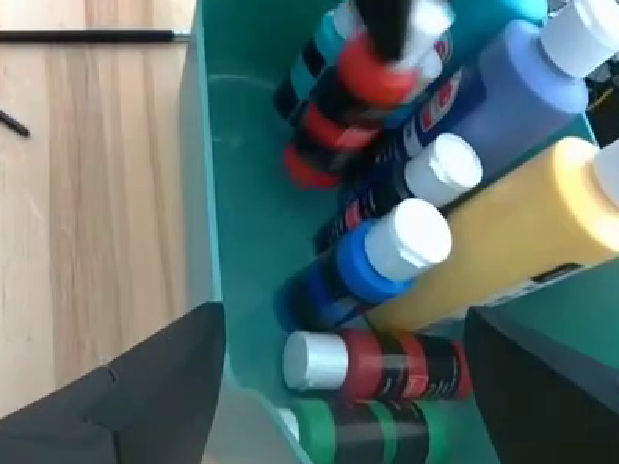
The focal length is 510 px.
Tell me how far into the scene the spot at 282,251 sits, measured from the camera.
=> 0.278 meters.
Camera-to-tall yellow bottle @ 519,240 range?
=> 0.200 meters.
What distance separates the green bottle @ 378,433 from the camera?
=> 0.221 meters.
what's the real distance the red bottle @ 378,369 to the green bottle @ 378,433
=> 0.029 meters.
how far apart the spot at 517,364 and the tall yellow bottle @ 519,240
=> 0.126 meters.
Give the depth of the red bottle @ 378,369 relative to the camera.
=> 0.235 meters.
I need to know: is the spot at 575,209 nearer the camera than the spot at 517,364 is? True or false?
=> False.
